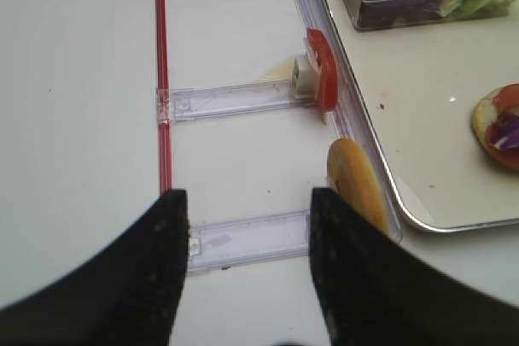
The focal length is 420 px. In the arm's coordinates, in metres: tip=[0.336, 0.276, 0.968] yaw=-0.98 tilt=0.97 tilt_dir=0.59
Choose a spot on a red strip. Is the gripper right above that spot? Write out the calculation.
Red strip: at (165, 144)
Going straight down, the gripper lands at: (245, 330)
Offset right in the picture ≈ -0.073 m
Offset up in the picture ≈ 0.154 m
Picture right, in the arm's axes = (cos(yaw), sin(yaw)) = (cos(-0.98), sin(-0.98)) = (0.557, -0.830)
Picture up, in the arm's axes = (-sin(yaw), cos(yaw)) = (0.830, 0.557)
Move = offset right × picture right + offset up × picture up = -0.073 × (0.557, -0.830) + 0.154 × (0.830, 0.557) = (0.087, 0.146) m
Target = tip + move = (0.336, 0.276) + (0.087, 0.146) = (0.423, 0.422) m
Distance to move = √(0.087² + 0.146²) = 0.170 m
Lined up (within 0.02 m)? 0.170 ≥ 0.02, so no
